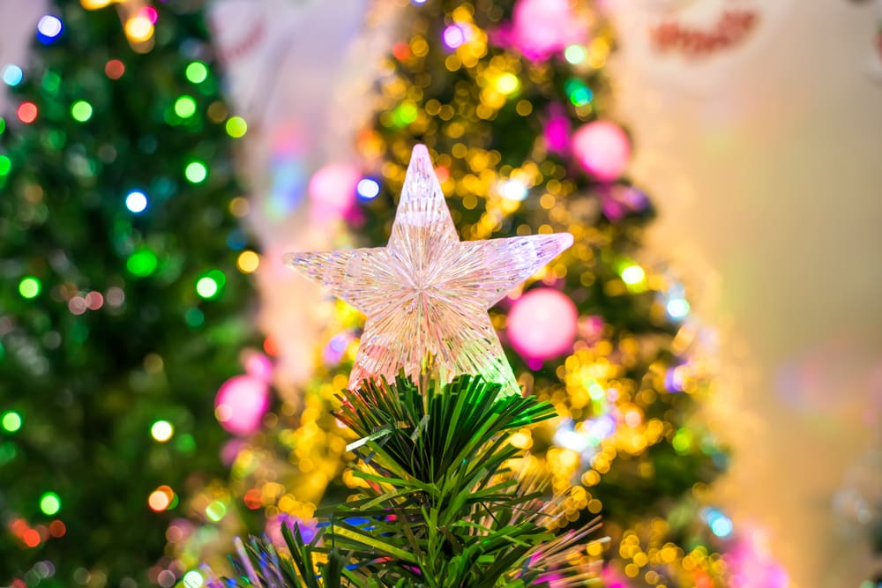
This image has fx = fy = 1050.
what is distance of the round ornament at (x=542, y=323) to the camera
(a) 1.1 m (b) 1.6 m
(a)
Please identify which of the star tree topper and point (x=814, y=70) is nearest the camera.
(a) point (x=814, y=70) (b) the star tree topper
(b)
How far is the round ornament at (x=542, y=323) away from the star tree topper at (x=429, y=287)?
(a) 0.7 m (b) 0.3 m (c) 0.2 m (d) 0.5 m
(d)
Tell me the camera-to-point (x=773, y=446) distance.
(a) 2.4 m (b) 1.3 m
(b)
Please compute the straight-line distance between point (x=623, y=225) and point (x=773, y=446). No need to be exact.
0.4 m
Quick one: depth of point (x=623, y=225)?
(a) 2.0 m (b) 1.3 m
(b)
